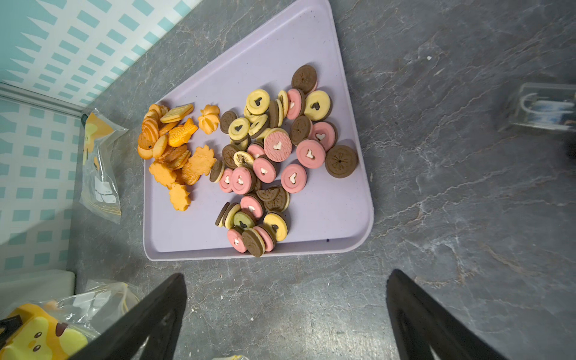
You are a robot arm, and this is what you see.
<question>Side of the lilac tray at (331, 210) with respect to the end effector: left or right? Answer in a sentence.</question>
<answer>The lateral correction needed for the lilac tray at (331, 210) is to the right.</answer>
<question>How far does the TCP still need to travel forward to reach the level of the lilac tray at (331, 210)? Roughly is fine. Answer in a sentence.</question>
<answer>Counting only the direction the gripper points, the lilac tray at (331, 210) is ahead of the jaw tips by 0.11 meters.</answer>
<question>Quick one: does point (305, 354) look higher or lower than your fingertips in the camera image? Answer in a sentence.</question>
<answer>In the camera image, point (305, 354) appears lower than the fingertips.</answer>
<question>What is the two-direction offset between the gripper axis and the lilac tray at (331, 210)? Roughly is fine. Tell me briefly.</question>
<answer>It's 0.05 meters to the right and 0.04 meters down.</answer>
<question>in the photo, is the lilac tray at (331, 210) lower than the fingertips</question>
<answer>No.</answer>
